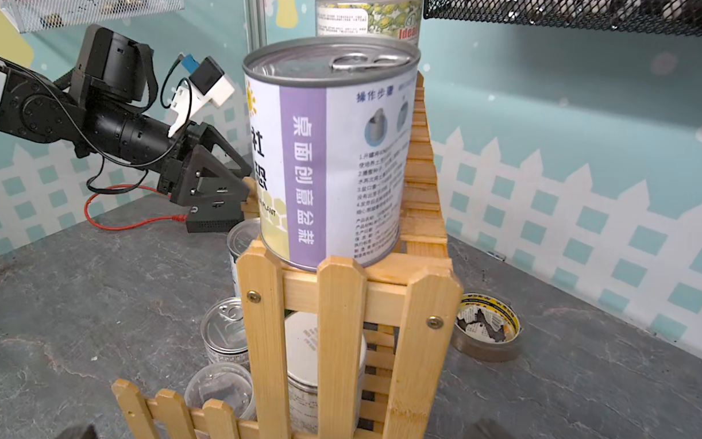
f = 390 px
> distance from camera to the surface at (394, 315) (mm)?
177 mm.
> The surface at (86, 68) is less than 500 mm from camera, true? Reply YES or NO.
YES.
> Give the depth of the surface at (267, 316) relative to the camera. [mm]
180 mm.
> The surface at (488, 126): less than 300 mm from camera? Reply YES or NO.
NO.
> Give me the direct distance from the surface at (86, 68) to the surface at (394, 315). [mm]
414 mm.
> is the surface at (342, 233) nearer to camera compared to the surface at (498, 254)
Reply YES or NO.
YES.
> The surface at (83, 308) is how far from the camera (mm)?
509 mm.
